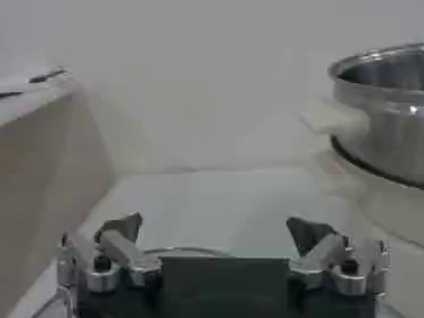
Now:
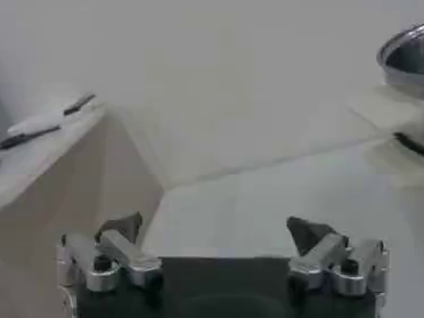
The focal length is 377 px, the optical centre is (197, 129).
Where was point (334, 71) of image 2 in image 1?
[299, 88]
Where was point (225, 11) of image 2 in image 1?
[205, 12]
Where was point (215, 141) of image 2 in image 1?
[176, 137]
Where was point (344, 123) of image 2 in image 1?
[301, 140]
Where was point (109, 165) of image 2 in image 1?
[67, 143]
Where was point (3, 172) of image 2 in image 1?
out of view
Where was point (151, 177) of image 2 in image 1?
[106, 162]
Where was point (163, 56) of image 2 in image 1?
[139, 44]
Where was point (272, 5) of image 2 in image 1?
[251, 14]
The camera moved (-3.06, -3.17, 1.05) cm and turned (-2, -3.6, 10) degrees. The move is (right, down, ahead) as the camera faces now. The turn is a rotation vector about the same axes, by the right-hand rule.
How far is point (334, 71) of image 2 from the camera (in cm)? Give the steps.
Match in image 1: (299, 88)
Lens distortion: small
Without the rotation = (299, 88) rotated by (2, 3.6, -10) degrees = (315, 54)
Parallax in x = 315 − 334 = -19 px
Pixels from centre = 315 − 197 = 118 px
Depth = (focal length × move right − pixels from centre × move ahead) / parallax = (377 × (-3.06) − 118 × 1.05) / (-19) = (-1153.62 − 123.9) / (-19) = -1277.52 / (-19) = 67.2 cm
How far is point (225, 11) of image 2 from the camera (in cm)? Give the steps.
Match in image 1: (205, 12)
Lens distortion: small
Without the rotation = (205, 12) rotated by (2, 3.6, -10) degrees = (207, -4)
Parallax in x = 207 − 225 = -18 px
Pixels from centre = 207 − 197 = 10 px
Depth = (focal length × move right − pixels from centre × move ahead) / parallax = (377 × (-3.06) − 10 × 1.05) / (-18) = (-1153.62 − 10.5) / (-18) = -1164.12 / (-18) = 64.7 cm
